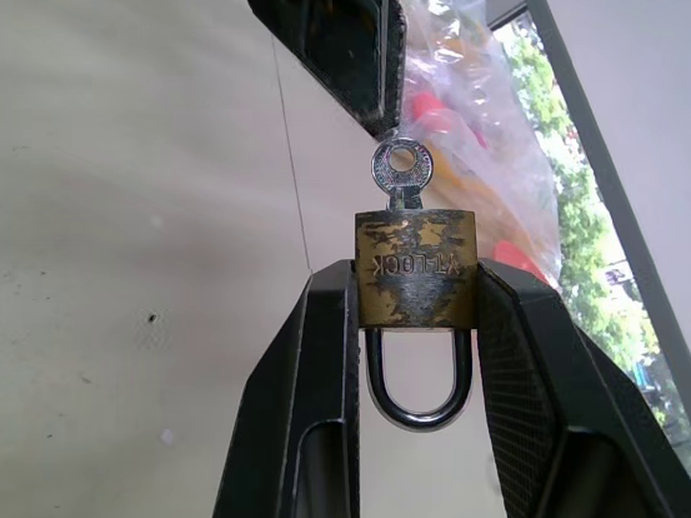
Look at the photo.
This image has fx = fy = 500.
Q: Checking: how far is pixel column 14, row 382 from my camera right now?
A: 164 mm
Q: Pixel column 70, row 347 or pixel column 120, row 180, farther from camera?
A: Pixel column 120, row 180
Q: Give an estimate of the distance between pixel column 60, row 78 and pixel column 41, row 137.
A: 37 mm
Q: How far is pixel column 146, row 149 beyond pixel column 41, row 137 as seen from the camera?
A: 42 mm
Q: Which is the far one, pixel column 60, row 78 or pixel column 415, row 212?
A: Pixel column 60, row 78
